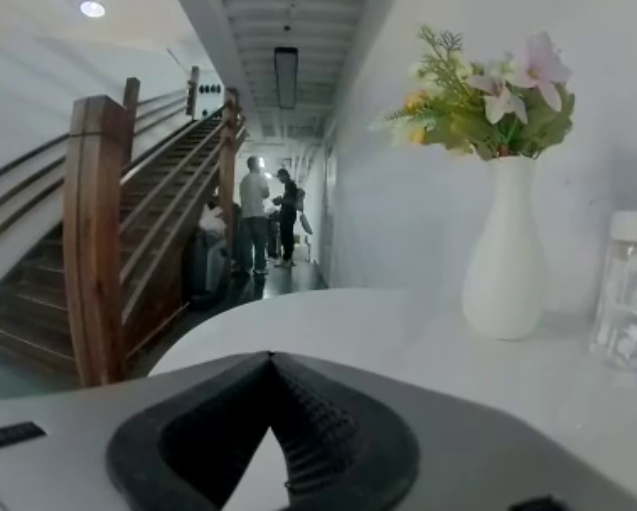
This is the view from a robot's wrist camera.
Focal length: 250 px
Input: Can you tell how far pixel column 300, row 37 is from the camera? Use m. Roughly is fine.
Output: In camera coordinates, pixel column 300, row 37 has a depth of 1.89 meters.
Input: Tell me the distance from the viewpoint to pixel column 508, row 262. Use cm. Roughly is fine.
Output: From the viewpoint of this photo, pixel column 508, row 262 is 25 centimeters away.
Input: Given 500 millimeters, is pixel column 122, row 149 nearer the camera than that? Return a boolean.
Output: False
